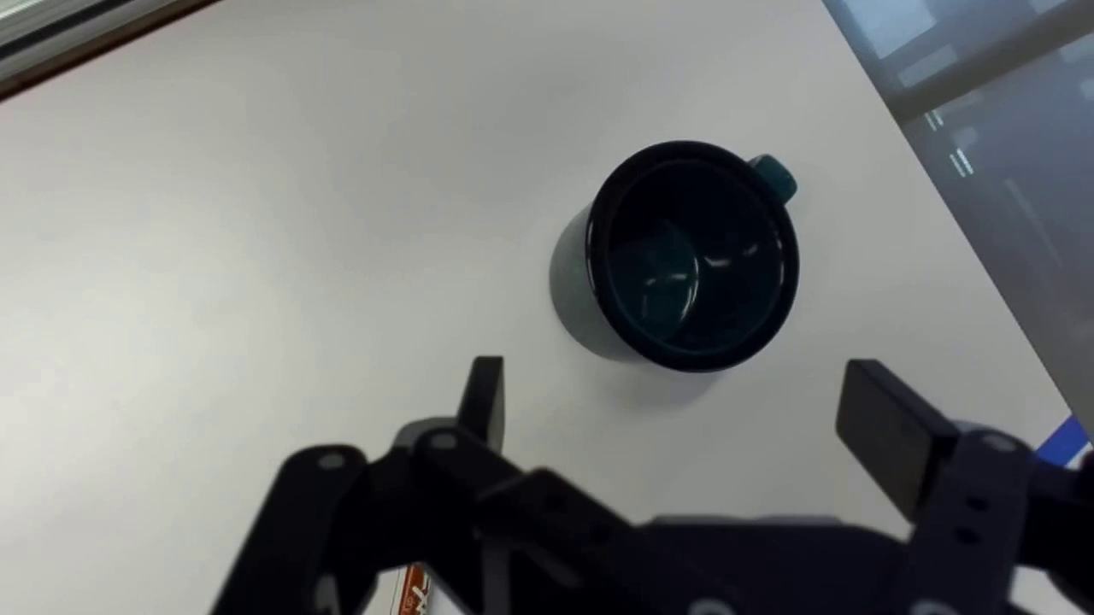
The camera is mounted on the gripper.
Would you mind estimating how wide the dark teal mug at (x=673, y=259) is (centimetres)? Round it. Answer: approx. 13 cm
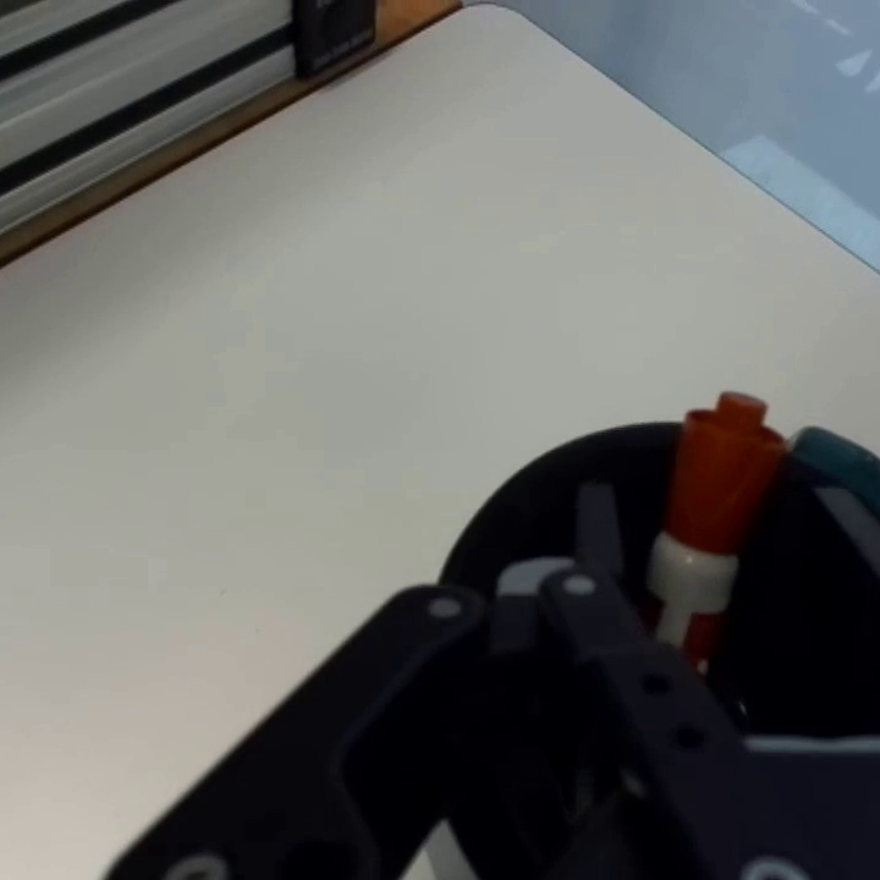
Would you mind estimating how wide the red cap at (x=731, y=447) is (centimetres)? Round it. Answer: approx. 2 cm
